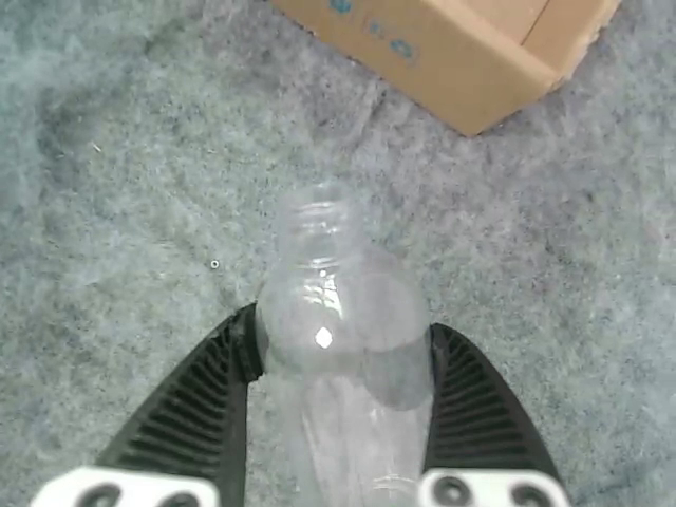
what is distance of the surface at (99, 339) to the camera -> The camera is 15.9 cm from the surface at (99, 339).
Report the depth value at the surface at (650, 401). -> Maybe 19.0 cm.
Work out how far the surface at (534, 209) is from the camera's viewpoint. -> Close to 18.6 cm.
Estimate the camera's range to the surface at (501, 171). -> Approximately 18.4 cm.
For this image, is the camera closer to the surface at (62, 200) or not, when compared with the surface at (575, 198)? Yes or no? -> yes
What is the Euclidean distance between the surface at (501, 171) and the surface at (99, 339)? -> Looks like 15.6 cm.
